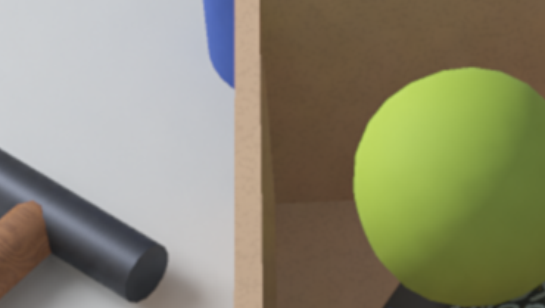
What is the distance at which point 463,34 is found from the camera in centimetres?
64.2

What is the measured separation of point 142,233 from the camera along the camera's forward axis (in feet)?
2.228

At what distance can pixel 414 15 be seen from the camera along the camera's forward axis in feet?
2.082

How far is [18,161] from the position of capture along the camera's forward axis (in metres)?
0.707

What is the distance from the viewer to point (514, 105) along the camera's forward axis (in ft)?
1.746

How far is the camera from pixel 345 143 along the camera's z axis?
0.684m

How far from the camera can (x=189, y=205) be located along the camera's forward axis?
28.21 inches

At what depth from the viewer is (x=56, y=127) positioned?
75.4 cm

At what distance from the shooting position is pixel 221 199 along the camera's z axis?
718 mm
